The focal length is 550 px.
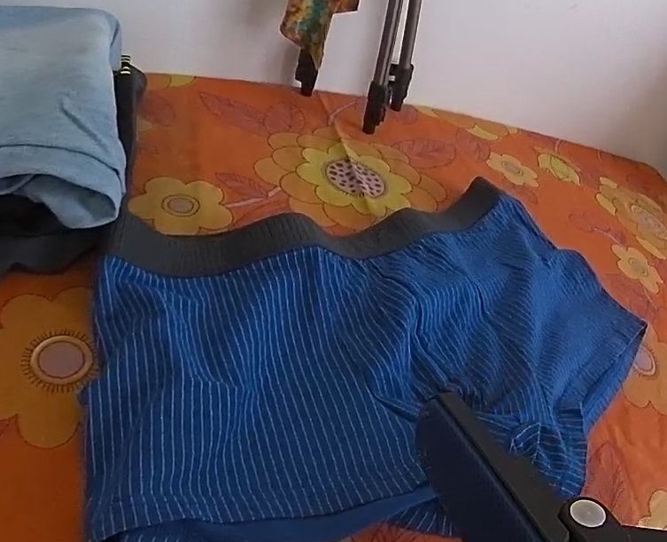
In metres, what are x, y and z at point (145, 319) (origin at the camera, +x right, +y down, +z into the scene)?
(-0.096, 0.026, 0.269)

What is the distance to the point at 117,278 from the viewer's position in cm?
29.1

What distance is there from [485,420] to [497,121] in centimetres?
50.0

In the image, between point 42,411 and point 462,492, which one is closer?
point 462,492

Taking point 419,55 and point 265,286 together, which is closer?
point 265,286

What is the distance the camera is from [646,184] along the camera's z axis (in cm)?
70.4

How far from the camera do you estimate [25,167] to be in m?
0.242

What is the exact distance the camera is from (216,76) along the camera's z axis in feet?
1.844

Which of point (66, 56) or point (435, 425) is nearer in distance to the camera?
point (435, 425)

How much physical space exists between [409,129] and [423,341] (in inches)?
12.39

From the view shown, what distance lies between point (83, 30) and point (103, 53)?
42 mm

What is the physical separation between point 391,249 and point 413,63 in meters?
0.311

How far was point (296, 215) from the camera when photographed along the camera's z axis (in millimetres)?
354

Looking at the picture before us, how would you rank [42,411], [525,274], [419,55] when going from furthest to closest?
[419,55]
[525,274]
[42,411]

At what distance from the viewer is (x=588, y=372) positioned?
35.2 centimetres

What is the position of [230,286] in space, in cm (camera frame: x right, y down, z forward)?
(-6.2, 0.9, 32.4)

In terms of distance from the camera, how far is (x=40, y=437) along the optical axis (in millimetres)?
222

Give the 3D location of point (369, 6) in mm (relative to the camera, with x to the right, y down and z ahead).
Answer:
(52, -280, 543)

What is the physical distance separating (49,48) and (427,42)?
41.7 cm

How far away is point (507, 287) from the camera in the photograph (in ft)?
1.249

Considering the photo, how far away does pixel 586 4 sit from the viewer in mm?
585

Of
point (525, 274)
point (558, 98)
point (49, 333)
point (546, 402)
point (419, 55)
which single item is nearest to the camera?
point (49, 333)

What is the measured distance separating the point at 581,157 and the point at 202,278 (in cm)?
57.8
